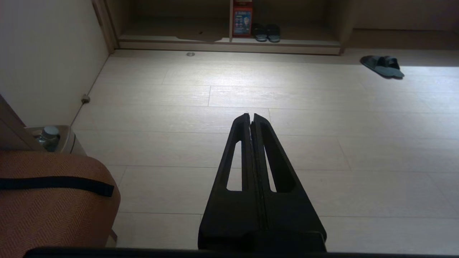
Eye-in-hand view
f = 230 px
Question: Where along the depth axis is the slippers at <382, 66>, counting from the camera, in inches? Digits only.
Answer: 61.0

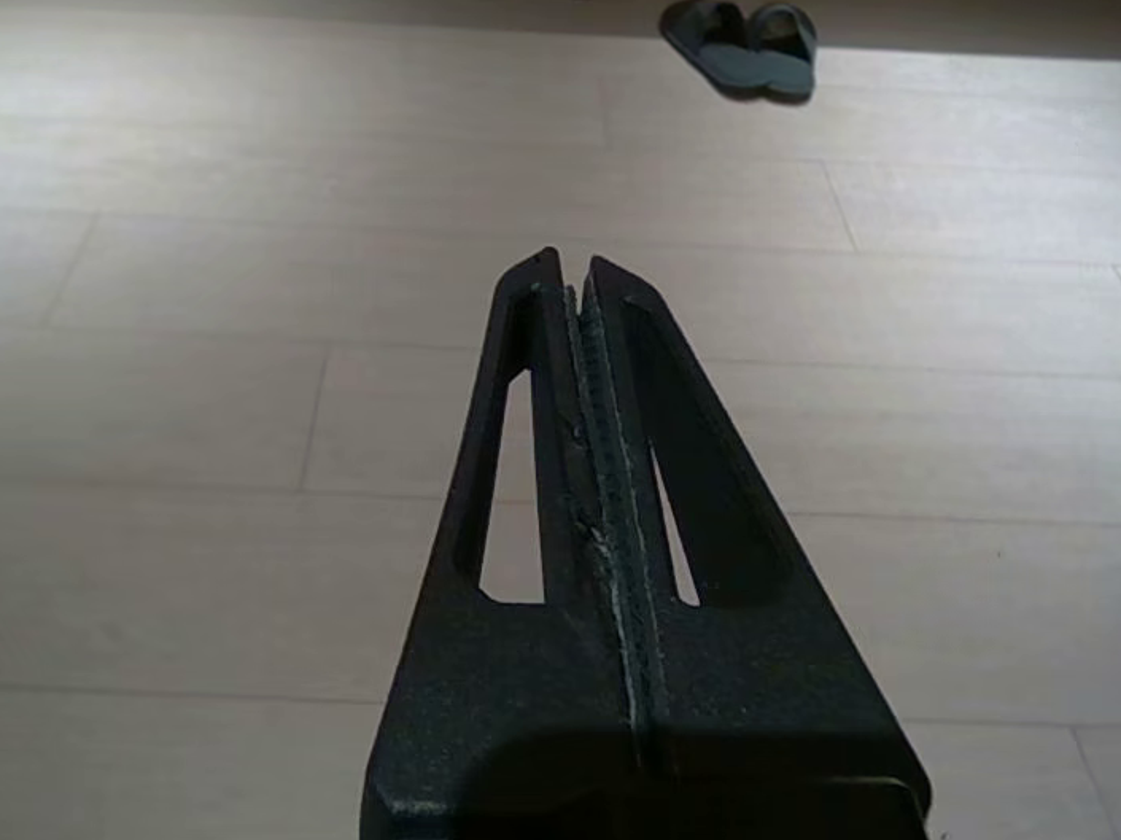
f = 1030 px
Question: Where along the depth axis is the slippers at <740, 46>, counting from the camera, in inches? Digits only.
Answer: 61.0

